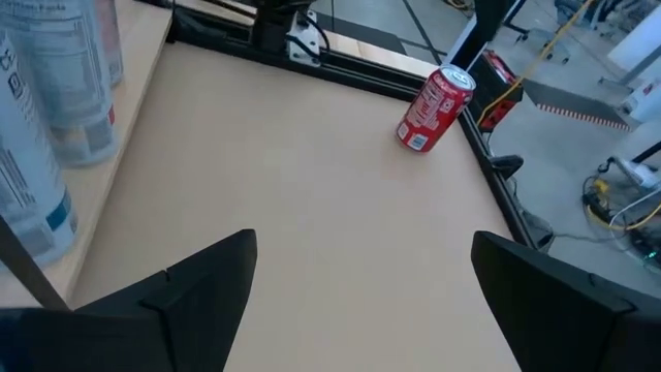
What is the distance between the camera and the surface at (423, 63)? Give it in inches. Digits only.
28.7
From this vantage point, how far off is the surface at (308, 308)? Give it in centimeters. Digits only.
30.8
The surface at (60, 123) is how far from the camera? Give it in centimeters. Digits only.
23.0
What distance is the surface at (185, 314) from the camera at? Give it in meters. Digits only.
0.065
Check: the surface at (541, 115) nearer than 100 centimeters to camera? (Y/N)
N
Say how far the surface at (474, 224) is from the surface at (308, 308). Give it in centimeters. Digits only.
27.4
